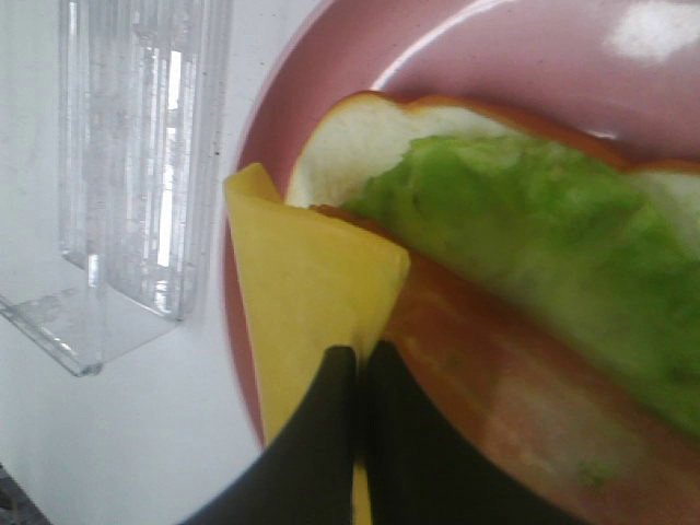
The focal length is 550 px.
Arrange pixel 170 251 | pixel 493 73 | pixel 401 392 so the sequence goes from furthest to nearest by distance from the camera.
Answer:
1. pixel 170 251
2. pixel 493 73
3. pixel 401 392

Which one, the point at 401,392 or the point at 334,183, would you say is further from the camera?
the point at 334,183

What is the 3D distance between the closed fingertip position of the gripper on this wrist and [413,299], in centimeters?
4.2

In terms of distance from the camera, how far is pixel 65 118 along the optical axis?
311 millimetres

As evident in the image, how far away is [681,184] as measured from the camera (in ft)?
0.384

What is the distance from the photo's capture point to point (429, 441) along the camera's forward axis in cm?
8.0

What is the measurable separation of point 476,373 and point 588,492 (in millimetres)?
37

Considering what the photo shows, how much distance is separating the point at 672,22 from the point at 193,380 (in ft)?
0.811

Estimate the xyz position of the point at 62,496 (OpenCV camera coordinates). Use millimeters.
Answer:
(-203, 179, 391)

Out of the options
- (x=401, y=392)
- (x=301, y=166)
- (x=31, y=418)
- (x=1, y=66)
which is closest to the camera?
(x=401, y=392)

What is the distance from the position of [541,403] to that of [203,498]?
0.217 metres

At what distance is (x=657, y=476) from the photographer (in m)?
0.123

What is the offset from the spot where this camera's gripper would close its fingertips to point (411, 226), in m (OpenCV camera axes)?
(0.017, -0.036, 0.033)

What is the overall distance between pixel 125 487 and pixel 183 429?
84mm

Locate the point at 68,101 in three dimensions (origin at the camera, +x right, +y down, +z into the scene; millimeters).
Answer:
(-156, -79, 306)

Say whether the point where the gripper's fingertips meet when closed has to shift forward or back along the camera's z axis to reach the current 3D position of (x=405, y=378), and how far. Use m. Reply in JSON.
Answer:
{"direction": "back", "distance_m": 0.020}

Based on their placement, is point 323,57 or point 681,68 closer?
point 681,68

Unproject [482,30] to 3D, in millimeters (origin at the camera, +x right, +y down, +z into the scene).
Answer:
(38, -60, 156)

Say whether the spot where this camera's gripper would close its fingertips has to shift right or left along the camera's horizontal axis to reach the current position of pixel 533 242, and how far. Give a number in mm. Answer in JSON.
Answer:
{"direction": "right", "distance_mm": 45}

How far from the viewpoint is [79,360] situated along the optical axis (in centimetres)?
24.1

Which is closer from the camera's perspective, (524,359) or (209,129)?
(524,359)

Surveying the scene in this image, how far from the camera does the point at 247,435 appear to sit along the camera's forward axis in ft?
0.852

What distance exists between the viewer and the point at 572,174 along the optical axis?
0.126 metres

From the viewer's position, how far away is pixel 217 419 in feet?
0.892

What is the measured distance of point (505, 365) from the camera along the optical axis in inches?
5.63

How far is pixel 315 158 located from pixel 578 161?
0.269 feet

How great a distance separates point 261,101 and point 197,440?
18.9 cm
